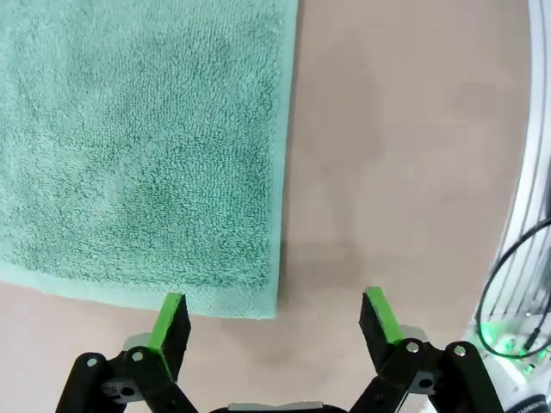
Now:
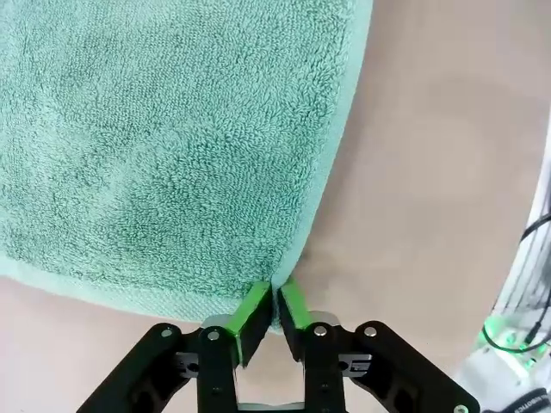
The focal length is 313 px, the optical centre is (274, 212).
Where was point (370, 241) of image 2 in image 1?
[340, 247]
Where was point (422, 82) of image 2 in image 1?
[385, 95]
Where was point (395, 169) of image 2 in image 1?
[361, 179]
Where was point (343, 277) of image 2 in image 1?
[315, 281]
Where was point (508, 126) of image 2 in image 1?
[481, 132]
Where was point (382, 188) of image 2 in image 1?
[349, 198]
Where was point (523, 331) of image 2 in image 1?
[523, 337]
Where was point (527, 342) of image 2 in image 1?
[526, 348]
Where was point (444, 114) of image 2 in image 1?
[410, 124]
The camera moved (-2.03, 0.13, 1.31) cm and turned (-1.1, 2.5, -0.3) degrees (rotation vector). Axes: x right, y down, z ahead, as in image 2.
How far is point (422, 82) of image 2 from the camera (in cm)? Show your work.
Match in image 1: (385, 95)
Lens distortion: too large to triangulate
Depth ≈ 12.4 cm
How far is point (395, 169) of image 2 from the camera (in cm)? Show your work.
Match in image 1: (361, 179)
Lens distortion: too large to triangulate
Depth ≈ 13.8 cm
